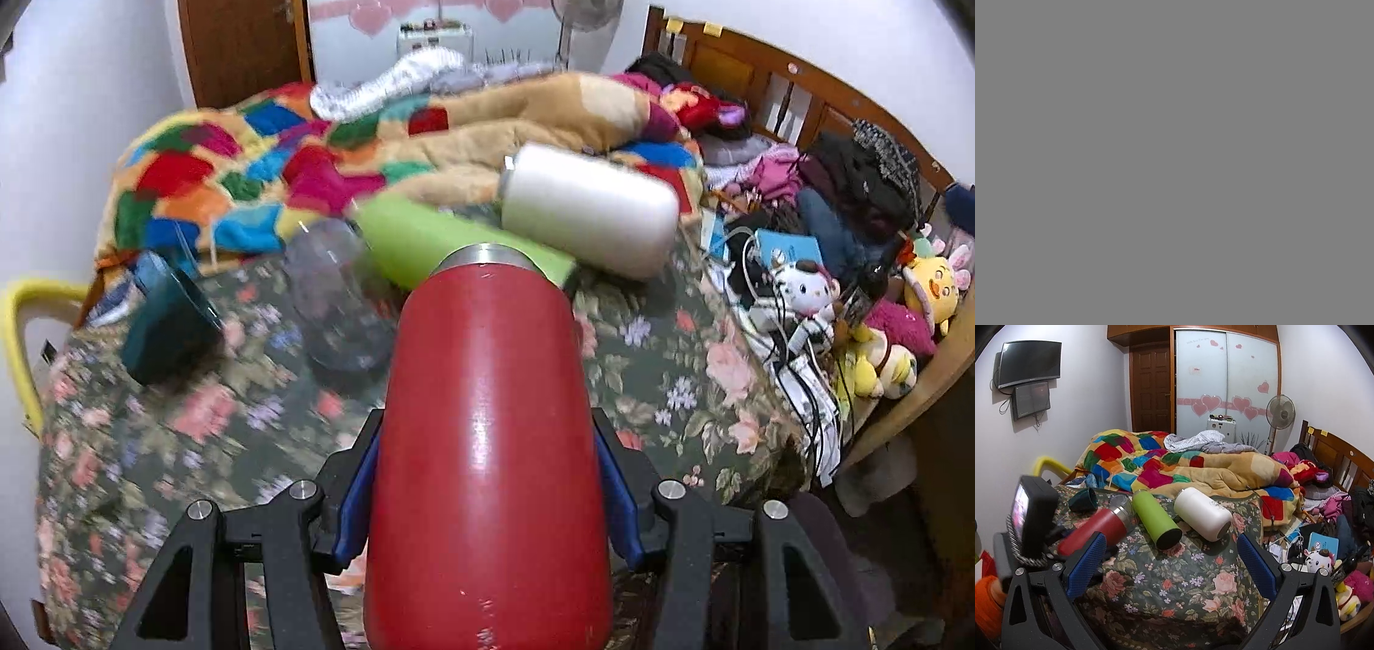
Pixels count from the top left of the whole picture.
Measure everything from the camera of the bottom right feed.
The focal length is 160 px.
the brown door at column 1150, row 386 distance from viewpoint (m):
2.401
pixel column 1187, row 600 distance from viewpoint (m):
0.239
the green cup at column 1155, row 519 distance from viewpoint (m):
0.345
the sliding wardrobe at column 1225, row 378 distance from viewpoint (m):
1.671
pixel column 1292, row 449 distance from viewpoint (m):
1.164
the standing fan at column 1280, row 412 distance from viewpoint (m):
1.304
